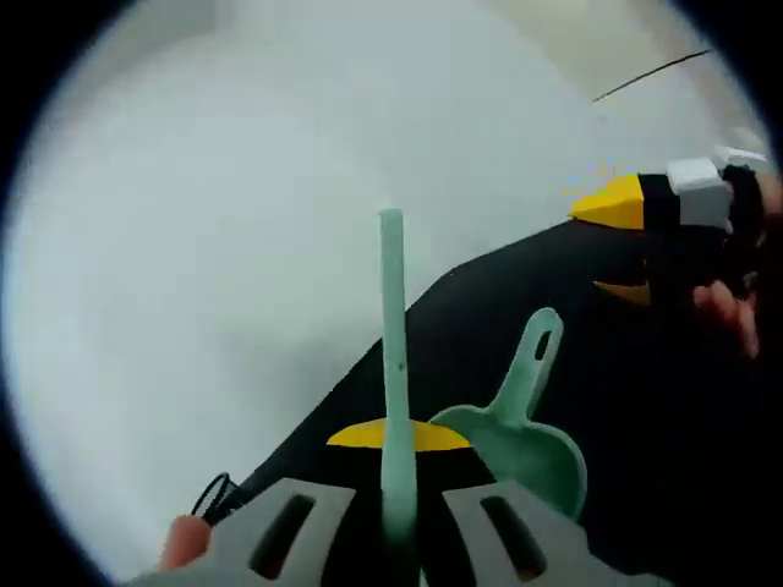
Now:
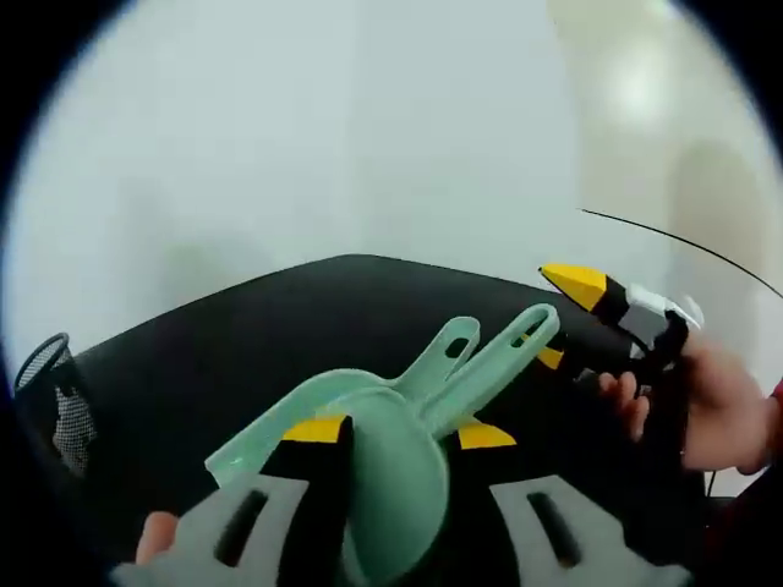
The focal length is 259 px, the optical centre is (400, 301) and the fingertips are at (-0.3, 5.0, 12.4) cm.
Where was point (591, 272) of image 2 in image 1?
[617, 184]
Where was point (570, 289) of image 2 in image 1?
[607, 218]
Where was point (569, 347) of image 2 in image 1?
[651, 275]
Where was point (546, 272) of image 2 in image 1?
[576, 213]
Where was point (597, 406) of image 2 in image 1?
[701, 328]
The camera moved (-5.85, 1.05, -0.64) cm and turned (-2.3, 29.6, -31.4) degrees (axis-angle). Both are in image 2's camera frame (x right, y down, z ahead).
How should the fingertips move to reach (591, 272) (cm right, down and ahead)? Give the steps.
Match in image 1: (617, 184)
Lens distortion: large, but it mostly cancels out here
With the camera's turn undone = (617, 184) rotated by (2.3, -29.6, 31.4) degrees = (475, 272)
Parallax in x = 475 − 591 = -116 px
Pixels from centre = 475 − 400 = 75 px
Depth = (focal length × move right − pixels from centre × move ahead) ÷ parallax = (259 × (-5.85) − 75 × (-0.64)) ÷ (-116) = (-1515.15 − (-48)) ÷ (-116) = -1467.15 ÷ (-116) = 12.6 cm
Right of the camera ≈ 11.7 cm
Down from the camera ≈ -1.8 cm
Offset = (right, down, depth) − fingertips = (11.7, -1.8, 12.6) − (-0.3, 5.0, 12.4) = (12.0, -6.8, 0.2) cm
If I closed now, would that point be between the fingertips? no
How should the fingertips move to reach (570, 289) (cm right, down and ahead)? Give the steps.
Match in image 1: (607, 218)
Lens distortion: large, but it mostly cancels out here
With the camera's turn undone = (607, 218) rotated by (2.3, -29.6, 31.4) degrees = (458, 290)
Parallax in x = 458 − 570 = -112 px
Pixels from centre = 458 − 400 = 58 px
Depth = (focal length × move right − pixels from centre × move ahead) ÷ parallax = (259 × (-5.85) − 58 × (-0.64)) ÷ (-112) = (-1515.15 − (-37.12)) ÷ (-112) = -1478.03 ÷ (-112) = 13.2 cm
Right of the camera ≈ 10.3 cm
Down from the camera ≈ -0.8 cm
Offset = (right, down, depth) − fingertips = (10.3, -0.8, 13.2) − (-0.3, 5.0, 12.4) = (10.6, -5.8, 0.8) cm
If I closed now, would that point be between the fingertips? no
